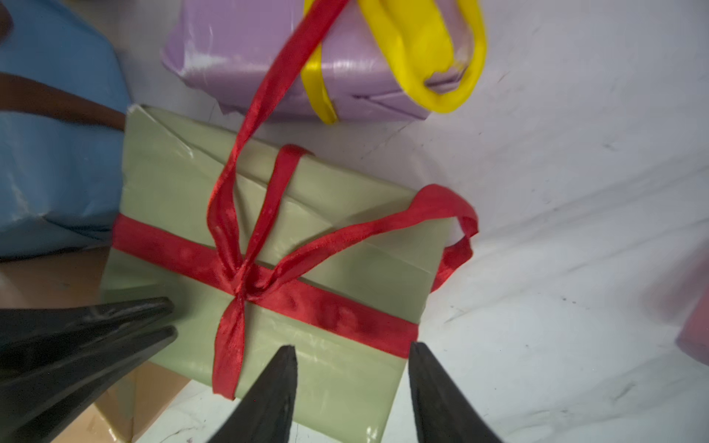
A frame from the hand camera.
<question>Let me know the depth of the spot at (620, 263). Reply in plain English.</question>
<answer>The depth is 17.6 cm.</answer>
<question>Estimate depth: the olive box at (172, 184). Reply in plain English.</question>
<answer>Roughly 12.8 cm.</answer>
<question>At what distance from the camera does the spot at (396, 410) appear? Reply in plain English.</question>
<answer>Roughly 19.5 cm from the viewpoint.</answer>
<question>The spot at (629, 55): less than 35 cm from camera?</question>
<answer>Yep</answer>
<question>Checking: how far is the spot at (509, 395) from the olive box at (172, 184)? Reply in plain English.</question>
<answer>They're about 26.2 cm apart.</answer>
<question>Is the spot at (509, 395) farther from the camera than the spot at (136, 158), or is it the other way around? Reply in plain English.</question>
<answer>The spot at (509, 395), by depth.</answer>
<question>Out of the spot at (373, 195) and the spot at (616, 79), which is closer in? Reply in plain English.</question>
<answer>the spot at (373, 195)</answer>
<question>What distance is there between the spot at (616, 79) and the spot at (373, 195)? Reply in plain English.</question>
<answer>~19.5 cm</answer>
